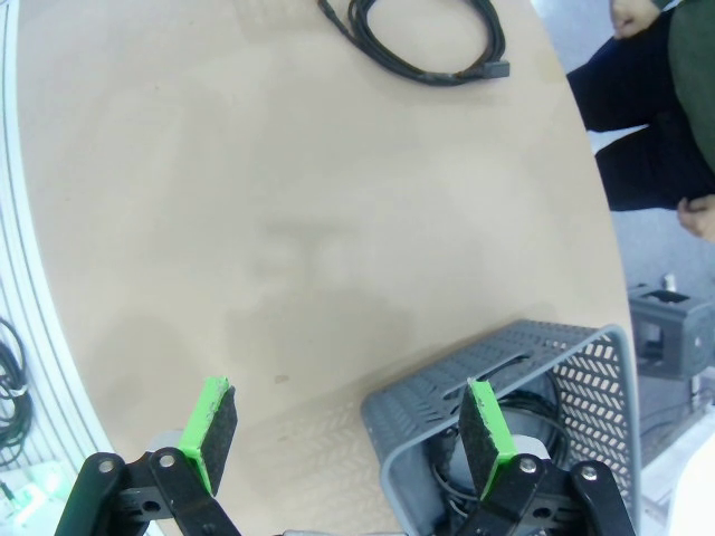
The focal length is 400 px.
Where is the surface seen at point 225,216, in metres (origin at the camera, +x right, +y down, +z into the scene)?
(-0.116, -0.053, 0.339)

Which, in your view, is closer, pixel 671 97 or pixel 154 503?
pixel 154 503

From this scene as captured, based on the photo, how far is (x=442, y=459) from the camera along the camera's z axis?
14.40 inches

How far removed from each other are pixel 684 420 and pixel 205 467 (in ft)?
7.927

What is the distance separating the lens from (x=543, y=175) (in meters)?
0.391

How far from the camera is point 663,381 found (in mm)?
1495

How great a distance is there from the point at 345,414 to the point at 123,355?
8.52 inches

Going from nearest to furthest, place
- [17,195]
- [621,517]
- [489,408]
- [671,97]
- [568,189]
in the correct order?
[621,517], [489,408], [17,195], [568,189], [671,97]

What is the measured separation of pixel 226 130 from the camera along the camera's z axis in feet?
1.096

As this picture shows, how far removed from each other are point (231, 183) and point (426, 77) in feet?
0.674

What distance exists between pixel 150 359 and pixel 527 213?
394mm

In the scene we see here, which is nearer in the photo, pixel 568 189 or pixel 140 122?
pixel 140 122

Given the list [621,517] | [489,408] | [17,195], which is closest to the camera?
[621,517]

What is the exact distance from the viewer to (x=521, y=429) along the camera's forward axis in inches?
15.59

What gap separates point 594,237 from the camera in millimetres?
407

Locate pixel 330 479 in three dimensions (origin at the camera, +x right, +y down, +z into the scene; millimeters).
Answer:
(-28, 200, 367)

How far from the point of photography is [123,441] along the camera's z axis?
32.8 centimetres

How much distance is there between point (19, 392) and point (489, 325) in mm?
615

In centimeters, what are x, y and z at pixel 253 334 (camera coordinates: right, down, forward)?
(-9.3, 5.1, 34.8)

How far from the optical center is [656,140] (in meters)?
0.549

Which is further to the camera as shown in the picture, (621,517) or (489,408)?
(489,408)

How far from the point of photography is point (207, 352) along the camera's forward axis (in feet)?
1.119

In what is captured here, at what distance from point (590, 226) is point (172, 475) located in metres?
0.459
